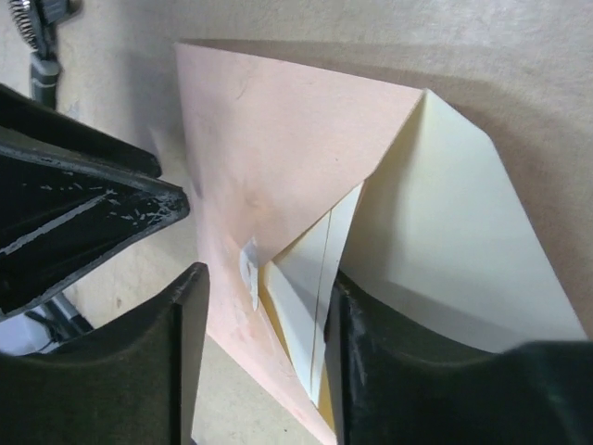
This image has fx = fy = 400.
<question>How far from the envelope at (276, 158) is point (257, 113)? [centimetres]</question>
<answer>1.7 cm</answer>
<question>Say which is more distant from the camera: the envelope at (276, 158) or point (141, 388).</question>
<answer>The envelope at (276, 158)</answer>
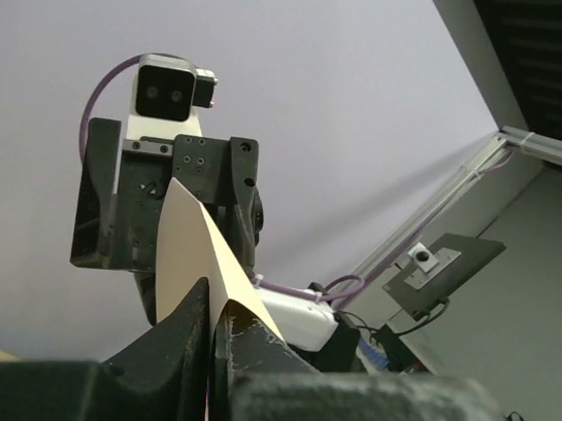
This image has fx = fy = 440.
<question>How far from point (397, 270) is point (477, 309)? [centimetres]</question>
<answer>241.1 cm</answer>
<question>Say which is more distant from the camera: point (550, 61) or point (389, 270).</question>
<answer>Point (550, 61)</answer>
